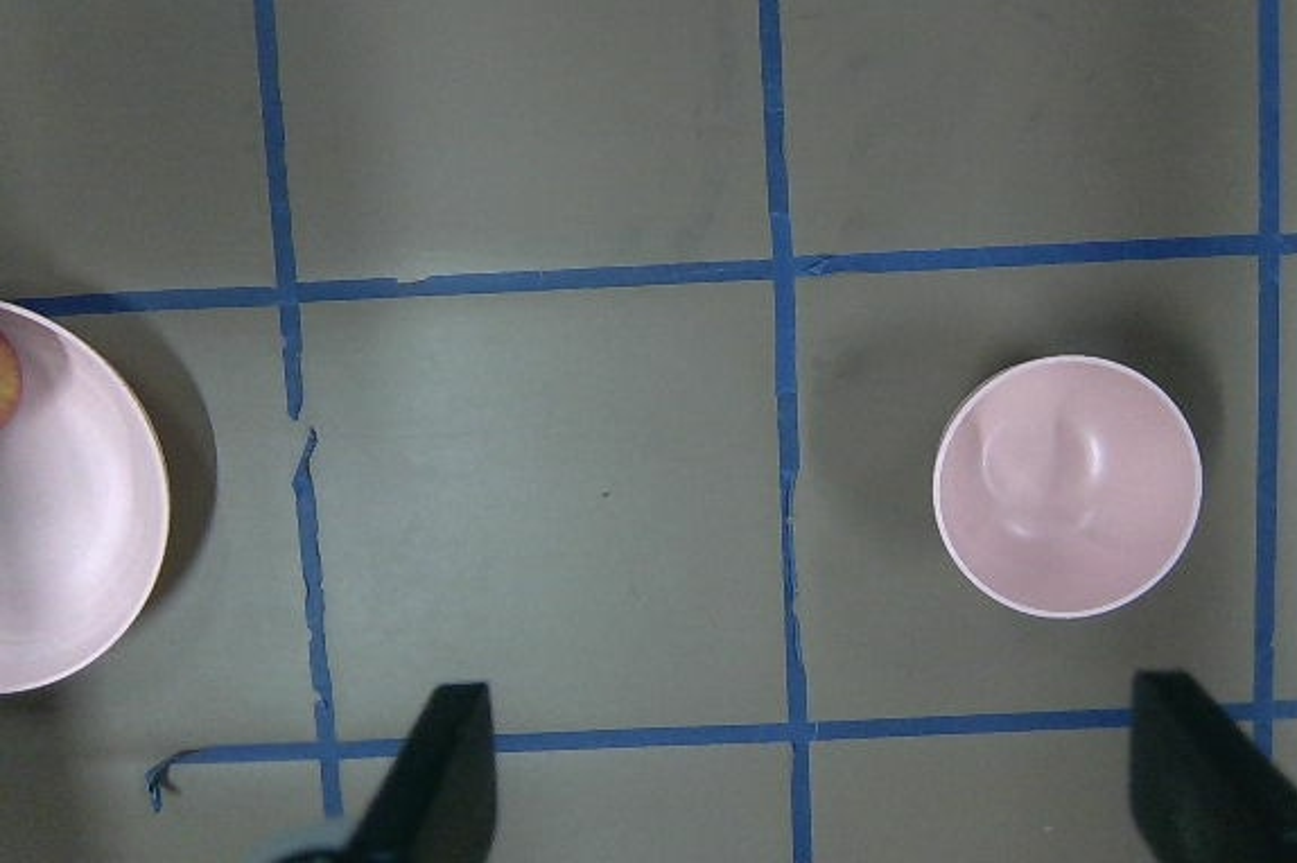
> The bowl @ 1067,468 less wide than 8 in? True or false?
True
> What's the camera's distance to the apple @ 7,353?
Approximately 20.3 in
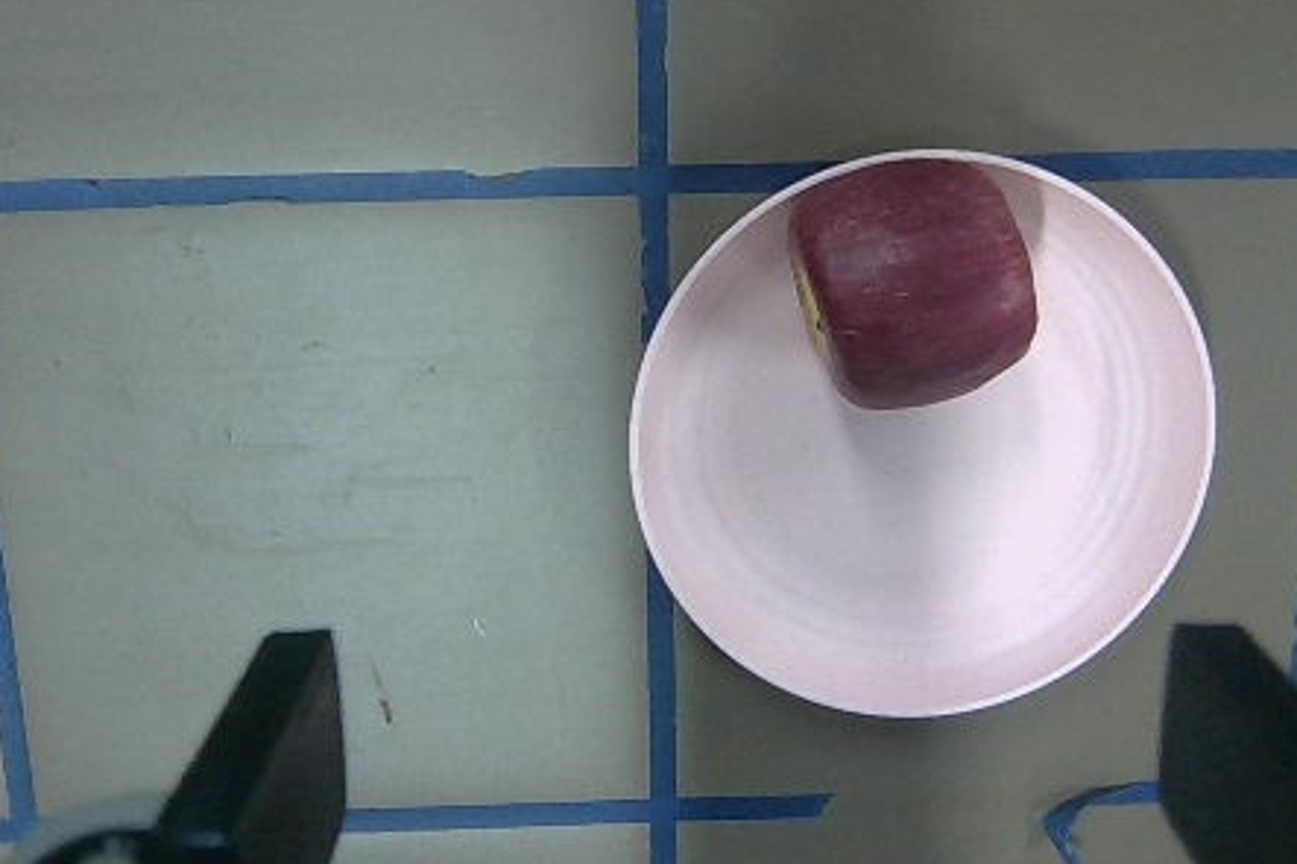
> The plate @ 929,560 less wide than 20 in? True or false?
True
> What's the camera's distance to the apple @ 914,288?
Approximately 15.5 in
